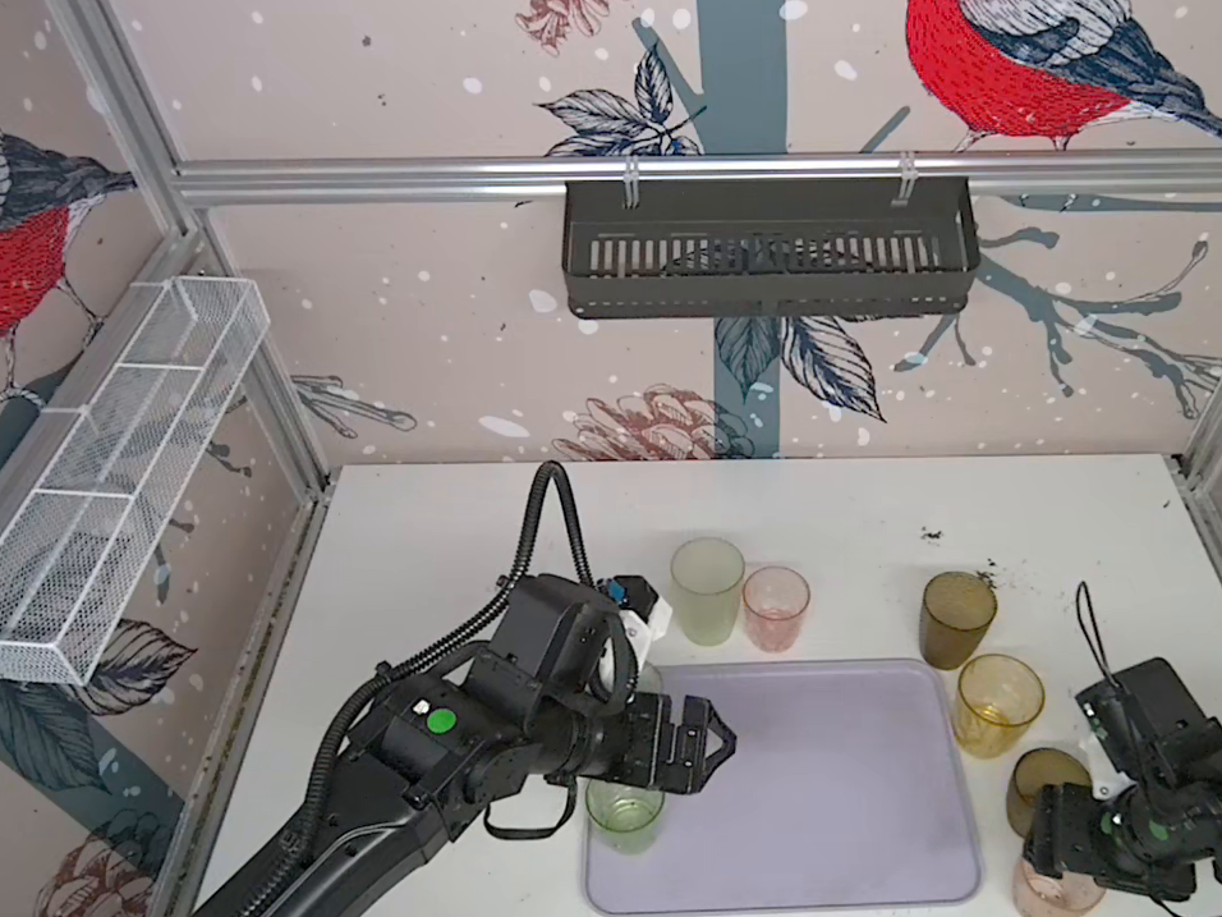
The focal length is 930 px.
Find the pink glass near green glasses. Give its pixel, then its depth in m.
(775, 599), 1.056 m
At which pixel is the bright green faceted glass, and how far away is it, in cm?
(629, 816), 91.4 cm
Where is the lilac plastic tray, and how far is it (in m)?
(830, 784), 0.943 m
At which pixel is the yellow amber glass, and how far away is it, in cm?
(998, 696), 98.1 cm
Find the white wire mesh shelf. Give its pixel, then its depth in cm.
(30, 613), 70.3 cm
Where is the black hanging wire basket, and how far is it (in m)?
(633, 250), 0.952 m
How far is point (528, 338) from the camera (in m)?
1.121
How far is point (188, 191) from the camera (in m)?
0.936
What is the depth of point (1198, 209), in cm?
99.7
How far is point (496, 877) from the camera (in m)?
0.879
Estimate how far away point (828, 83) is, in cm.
90.5
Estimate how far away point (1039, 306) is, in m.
1.093
